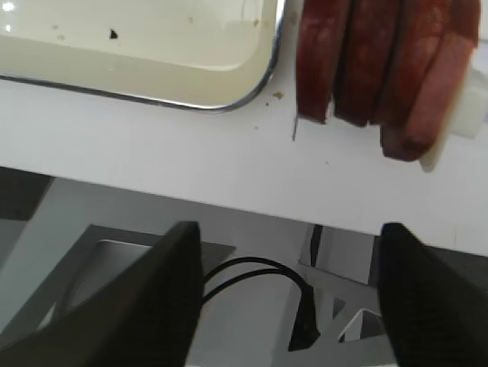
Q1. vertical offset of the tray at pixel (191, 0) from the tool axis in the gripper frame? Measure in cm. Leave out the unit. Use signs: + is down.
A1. -5.8

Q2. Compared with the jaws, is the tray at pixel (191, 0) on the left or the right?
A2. left

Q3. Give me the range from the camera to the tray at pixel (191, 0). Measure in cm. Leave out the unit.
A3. 18.7

